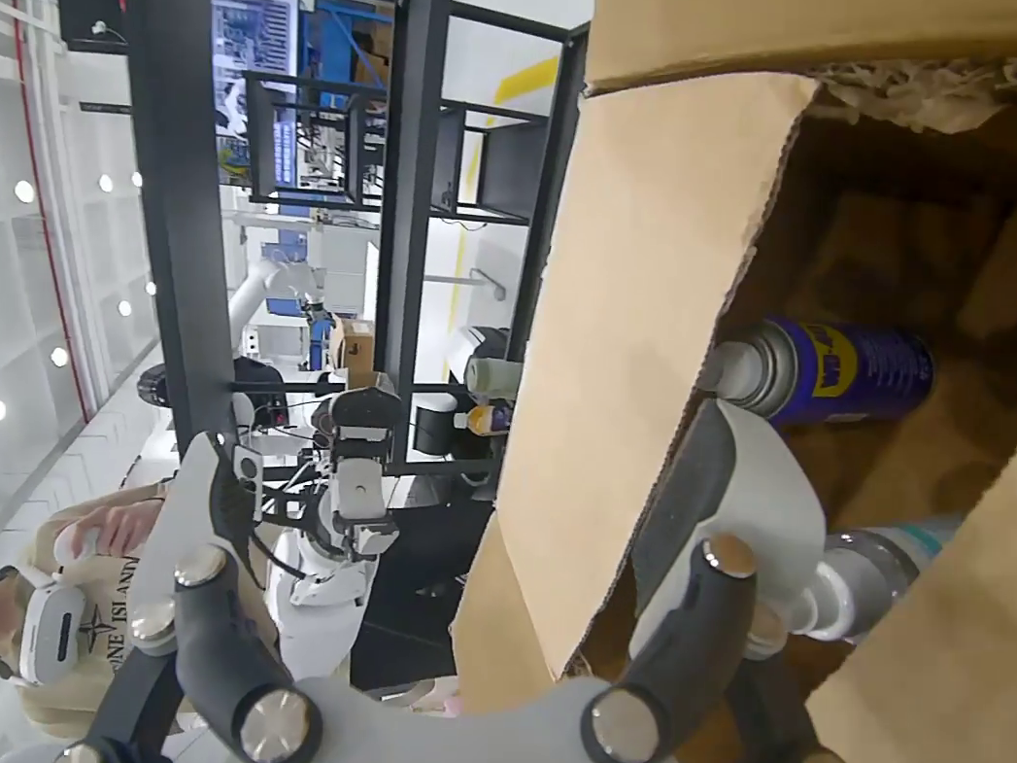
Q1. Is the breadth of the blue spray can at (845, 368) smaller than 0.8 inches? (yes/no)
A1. no

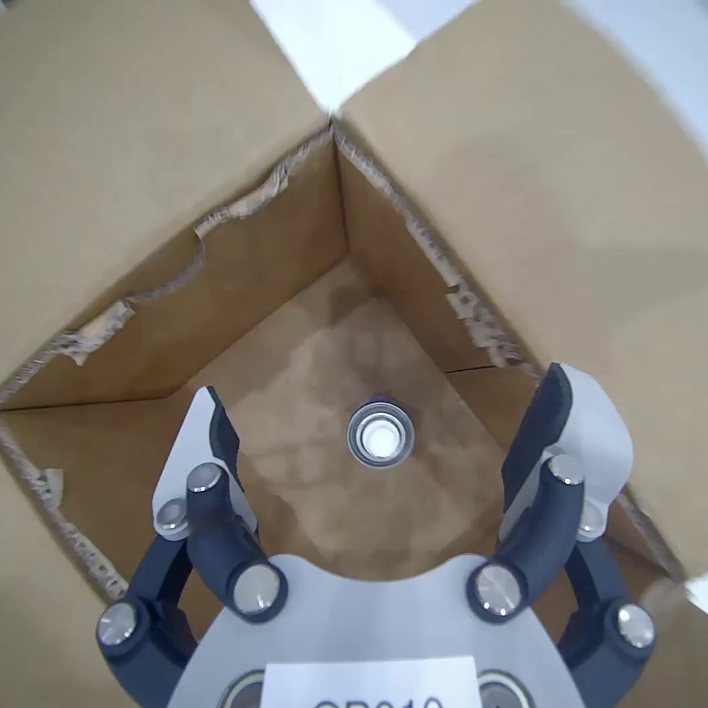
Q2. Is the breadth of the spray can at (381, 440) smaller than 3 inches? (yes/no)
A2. yes

